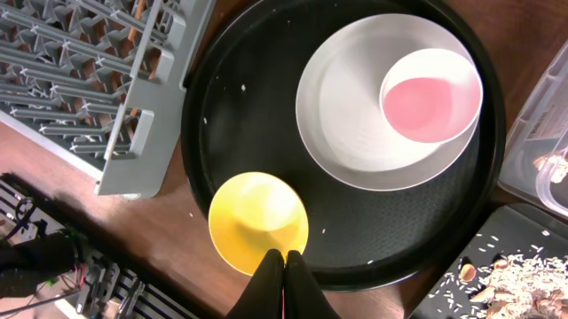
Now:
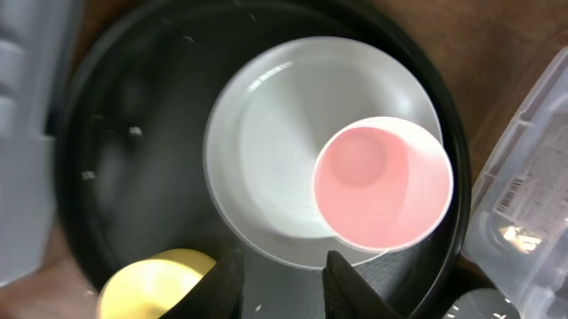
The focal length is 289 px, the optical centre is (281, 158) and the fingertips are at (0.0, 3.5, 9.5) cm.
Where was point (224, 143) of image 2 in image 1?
[308, 95]
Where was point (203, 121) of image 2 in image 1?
[295, 83]
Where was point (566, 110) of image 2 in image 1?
out of view
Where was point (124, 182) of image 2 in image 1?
[231, 129]
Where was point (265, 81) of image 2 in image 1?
[340, 51]
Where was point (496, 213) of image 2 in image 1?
[526, 141]
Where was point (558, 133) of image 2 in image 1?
out of view
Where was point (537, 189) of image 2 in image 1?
[557, 111]
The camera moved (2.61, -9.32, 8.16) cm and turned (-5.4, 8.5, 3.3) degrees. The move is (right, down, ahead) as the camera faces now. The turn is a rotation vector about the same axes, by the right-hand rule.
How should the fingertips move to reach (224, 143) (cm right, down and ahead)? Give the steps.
Match in image 1: (308, 95)
Lens distortion: small
With the camera's turn undone = (308, 95) rotated by (5.4, -8.5, -3.3) degrees = (261, 66)
Shift in y = 66 - 143 = -77 px
Pixels from centre = 66 - 158 = -92 px
Depth = (focal length × move down - pixels from centre × move ahead) / shift = (289 × (-9.32) - (-92) × 8.16) / (-77) = (-2693.48 - (-750.72)) / (-77) = -1942.76 / (-77) = 25.2 cm
Right of the camera = (x - centre x) × depth / focal length = (224 - 281) × 25.2 / 289 = -5.0 cm
Down from the camera = (y - centre y) × depth / focal length = (143 - 158) × 25.2 / 289 = -1.3 cm
Offset = (right, down, depth) - fingertips = (-5.0, -1.3, 25.2) - (0.0, 3.5, 9.5) = (-5.0, -4.8, 15.7) cm
If I closed now, would that point be between the fingertips? no
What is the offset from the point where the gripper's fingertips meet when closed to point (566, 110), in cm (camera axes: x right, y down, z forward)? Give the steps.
Match in image 1: out of view, so can't triangulate
Estimated depth ≈ 18.8 cm
Right of the camera ≈ 18.8 cm
Down from the camera ≈ -3.2 cm
Offset = (right, down, depth) - fingertips = (18.8, -3.2, 18.8) - (0.0, 3.5, 9.5) = (18.8, -6.7, 9.3) cm
If I closed now, would that point be between the fingertips? no
